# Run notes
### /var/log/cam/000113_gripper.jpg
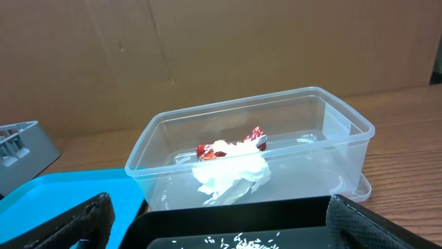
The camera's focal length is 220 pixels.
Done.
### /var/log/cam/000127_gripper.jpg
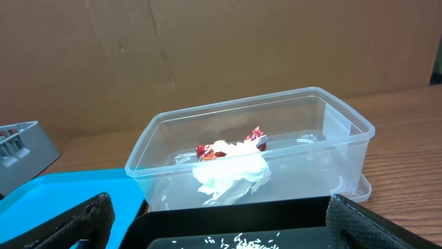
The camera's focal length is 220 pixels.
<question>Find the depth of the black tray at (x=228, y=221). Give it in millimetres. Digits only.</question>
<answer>287</answer>
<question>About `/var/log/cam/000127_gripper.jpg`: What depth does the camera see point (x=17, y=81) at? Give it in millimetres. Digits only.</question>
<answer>623</answer>
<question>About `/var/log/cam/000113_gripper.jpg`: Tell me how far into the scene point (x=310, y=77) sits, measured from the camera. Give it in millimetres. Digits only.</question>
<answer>586</answer>
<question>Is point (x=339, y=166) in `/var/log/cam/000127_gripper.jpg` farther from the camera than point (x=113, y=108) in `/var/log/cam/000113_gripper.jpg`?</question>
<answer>No.</answer>
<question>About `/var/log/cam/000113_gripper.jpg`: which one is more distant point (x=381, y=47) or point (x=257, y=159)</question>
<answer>point (x=381, y=47)</answer>
